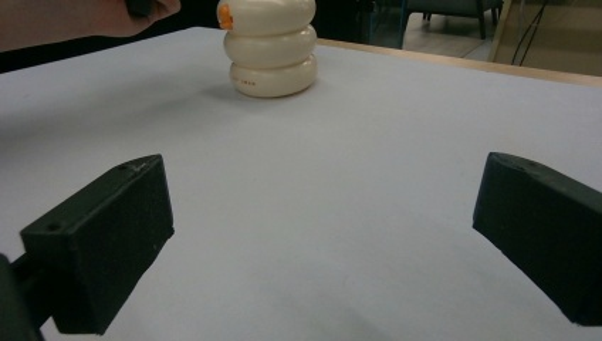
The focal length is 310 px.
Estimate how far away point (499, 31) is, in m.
1.291
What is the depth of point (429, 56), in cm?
48.0
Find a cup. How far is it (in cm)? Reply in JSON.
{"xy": [271, 47], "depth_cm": 30.5}
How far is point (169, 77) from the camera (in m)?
0.426
